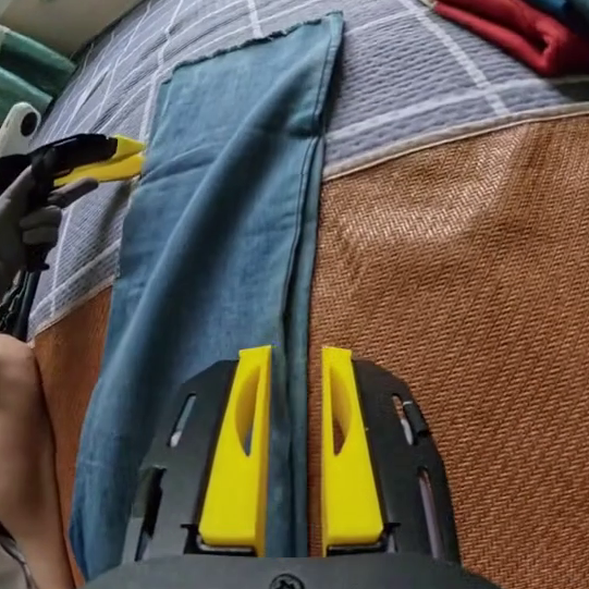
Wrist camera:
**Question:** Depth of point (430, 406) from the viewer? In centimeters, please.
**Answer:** 14.9

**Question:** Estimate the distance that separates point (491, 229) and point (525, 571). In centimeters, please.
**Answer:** 20.3

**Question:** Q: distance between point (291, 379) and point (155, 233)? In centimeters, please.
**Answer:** 20.0

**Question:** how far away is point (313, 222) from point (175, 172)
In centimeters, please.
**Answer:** 18.1

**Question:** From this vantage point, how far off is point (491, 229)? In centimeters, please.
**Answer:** 16.0

